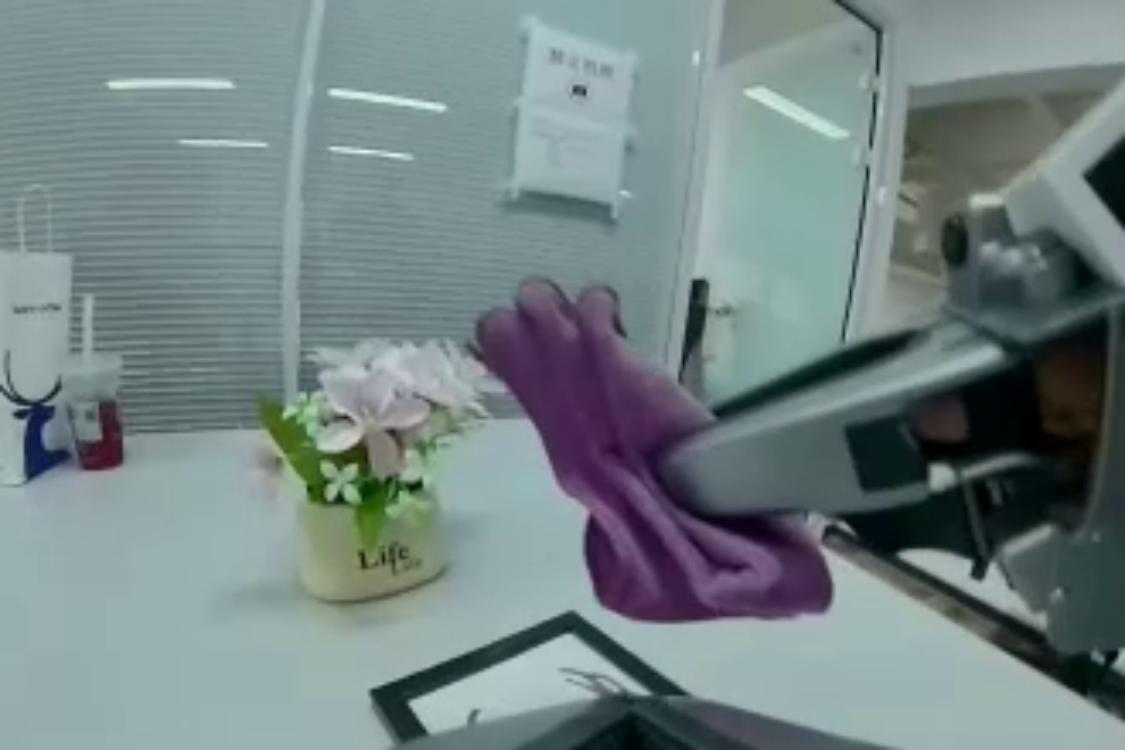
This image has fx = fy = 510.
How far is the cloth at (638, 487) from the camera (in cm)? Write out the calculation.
True size ≈ 13.0 cm
Edge pixels: (491, 310), (748, 619)
Size in pixels = √((748 - 491)² + (619 - 310)²) = 402 px
Depth = focal length · true size / size in pixels = 510 · 13.0 / 402 = 16.5 cm
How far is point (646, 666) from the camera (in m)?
0.31
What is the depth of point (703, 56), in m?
1.39
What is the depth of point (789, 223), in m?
2.11
